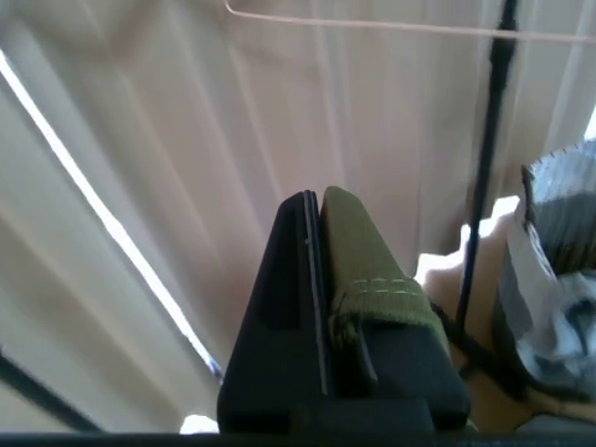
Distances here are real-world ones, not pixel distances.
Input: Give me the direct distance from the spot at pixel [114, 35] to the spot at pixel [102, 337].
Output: 53.6 cm.
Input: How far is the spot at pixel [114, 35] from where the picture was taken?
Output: 47.9 cm.
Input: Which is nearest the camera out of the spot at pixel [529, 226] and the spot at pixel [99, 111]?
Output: The spot at pixel [99, 111].
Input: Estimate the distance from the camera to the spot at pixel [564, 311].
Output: 57.9 cm.
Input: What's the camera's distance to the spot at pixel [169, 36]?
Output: 48.5 cm.
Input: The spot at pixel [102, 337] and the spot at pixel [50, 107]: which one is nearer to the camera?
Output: The spot at pixel [50, 107].
